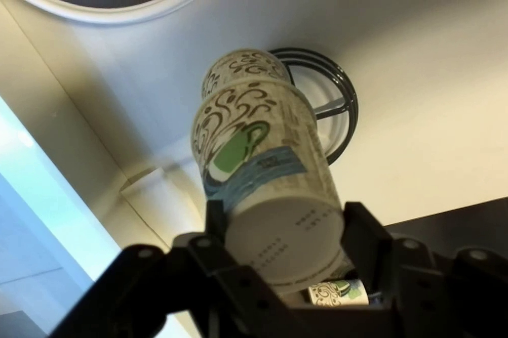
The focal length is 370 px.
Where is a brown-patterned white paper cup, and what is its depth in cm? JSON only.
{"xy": [256, 143], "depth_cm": 16.8}
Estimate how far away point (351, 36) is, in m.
0.411
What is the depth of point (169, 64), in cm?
48.2
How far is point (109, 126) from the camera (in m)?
0.561
